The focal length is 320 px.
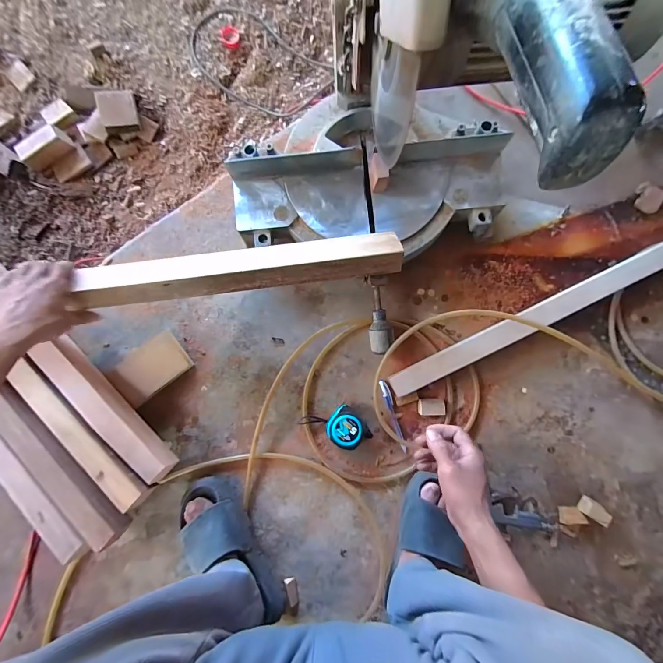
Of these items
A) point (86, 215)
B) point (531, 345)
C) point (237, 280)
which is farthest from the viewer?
point (86, 215)

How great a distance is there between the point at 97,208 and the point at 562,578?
47.33 inches

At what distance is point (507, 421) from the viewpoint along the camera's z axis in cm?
57.6

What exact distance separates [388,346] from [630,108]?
16.45 inches

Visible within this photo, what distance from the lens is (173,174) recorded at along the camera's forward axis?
79.4 cm

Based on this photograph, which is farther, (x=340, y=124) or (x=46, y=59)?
(x=46, y=59)

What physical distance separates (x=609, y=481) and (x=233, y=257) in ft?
2.416

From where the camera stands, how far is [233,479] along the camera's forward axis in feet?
1.870

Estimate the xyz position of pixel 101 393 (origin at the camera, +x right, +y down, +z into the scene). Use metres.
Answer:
(-0.369, 0.099, 0.515)

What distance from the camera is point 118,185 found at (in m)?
0.776

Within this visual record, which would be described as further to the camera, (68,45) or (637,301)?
(68,45)

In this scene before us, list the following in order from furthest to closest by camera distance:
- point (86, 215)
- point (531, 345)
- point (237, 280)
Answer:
point (86, 215) → point (531, 345) → point (237, 280)

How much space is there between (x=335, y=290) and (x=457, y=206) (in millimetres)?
248

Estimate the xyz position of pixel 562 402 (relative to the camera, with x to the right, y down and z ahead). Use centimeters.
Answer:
(41.1, 12.7, 57.2)

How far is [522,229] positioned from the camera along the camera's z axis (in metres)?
0.599

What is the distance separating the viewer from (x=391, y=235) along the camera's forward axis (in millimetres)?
490

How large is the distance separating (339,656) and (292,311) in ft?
1.552

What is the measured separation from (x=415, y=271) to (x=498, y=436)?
0.332 meters

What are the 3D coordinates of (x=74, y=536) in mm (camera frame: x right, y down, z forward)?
(-381, 304, 476)

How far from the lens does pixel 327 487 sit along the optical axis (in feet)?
1.843

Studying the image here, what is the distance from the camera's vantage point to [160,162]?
0.795 meters

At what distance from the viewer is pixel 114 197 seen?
77.2 cm

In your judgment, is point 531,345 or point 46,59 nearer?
point 531,345
